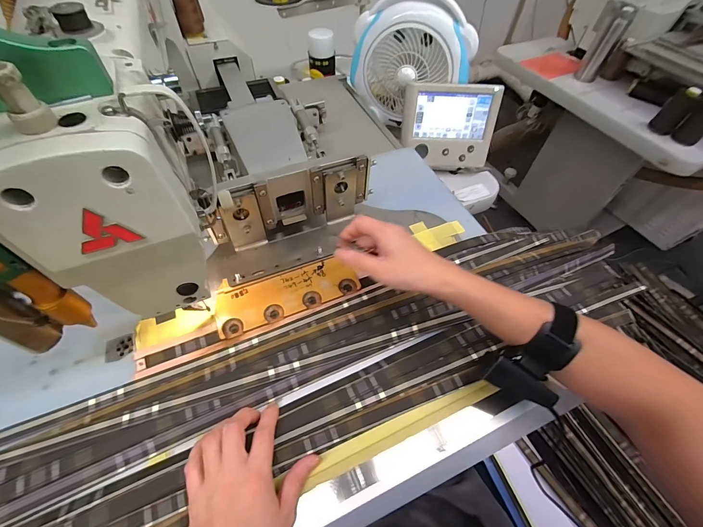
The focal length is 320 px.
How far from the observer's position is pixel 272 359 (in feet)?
1.174

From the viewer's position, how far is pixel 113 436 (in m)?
0.309

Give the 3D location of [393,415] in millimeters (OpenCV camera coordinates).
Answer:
(44, 160, 337)

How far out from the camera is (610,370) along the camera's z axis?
0.939 feet

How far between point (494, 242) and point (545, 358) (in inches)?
8.67

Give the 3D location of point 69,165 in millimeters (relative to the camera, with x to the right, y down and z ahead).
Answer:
(-156, -54, 178)

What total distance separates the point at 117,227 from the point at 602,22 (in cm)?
145.0

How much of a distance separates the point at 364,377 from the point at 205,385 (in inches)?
6.64

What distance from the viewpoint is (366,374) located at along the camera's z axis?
1.173 feet

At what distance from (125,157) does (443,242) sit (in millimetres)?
396

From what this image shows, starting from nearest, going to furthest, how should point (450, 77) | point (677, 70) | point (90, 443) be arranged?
point (90, 443)
point (450, 77)
point (677, 70)

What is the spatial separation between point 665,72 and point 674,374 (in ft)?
3.975

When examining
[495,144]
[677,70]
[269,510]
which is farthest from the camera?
[495,144]

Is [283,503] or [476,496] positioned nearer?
[283,503]

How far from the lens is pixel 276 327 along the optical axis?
0.391 meters

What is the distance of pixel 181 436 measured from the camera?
1.041 feet

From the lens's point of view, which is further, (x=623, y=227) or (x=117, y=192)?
(x=623, y=227)

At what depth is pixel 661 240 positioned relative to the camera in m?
1.488

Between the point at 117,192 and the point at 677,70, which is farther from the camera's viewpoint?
the point at 677,70

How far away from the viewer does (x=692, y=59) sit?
923 mm

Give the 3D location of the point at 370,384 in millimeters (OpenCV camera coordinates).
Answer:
(20, 131, 346)

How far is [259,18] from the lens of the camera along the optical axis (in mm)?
1204

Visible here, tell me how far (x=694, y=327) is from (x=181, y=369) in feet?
3.316
